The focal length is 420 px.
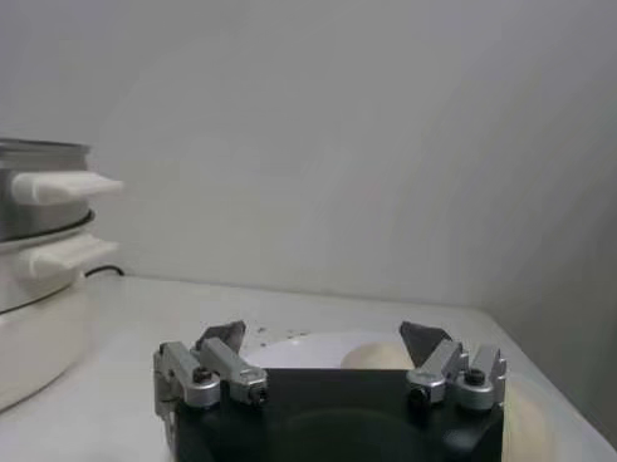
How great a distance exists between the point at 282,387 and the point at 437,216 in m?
0.532

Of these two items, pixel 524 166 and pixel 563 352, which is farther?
pixel 563 352

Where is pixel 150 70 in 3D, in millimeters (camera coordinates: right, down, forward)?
(-245, -248, 643)

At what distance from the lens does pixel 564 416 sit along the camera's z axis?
0.377 m

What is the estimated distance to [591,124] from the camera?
1.941ft

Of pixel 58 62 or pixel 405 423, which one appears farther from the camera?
pixel 58 62

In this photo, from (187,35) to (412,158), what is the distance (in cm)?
38.7

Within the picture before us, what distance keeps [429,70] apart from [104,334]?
55.6cm

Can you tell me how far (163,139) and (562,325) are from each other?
69.6 centimetres

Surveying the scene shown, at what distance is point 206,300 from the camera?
2.033 feet

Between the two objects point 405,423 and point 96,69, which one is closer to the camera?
point 405,423

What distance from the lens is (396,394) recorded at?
15.1 centimetres

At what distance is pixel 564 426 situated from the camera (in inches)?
14.27

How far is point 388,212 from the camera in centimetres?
64.5

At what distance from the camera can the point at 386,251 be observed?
65.8cm

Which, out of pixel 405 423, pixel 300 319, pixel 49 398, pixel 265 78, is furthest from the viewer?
pixel 265 78

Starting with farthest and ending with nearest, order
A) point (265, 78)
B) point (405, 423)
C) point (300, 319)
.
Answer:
point (265, 78), point (300, 319), point (405, 423)

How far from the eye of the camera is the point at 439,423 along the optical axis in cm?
13.5

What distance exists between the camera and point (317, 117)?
0.628 m

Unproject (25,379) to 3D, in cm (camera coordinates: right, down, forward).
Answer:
(-23.9, 12.5, 34.5)

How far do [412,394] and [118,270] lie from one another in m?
0.659

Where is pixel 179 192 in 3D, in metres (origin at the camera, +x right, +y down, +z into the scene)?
(-0.209, -0.062, 0.671)

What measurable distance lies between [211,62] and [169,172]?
0.183m
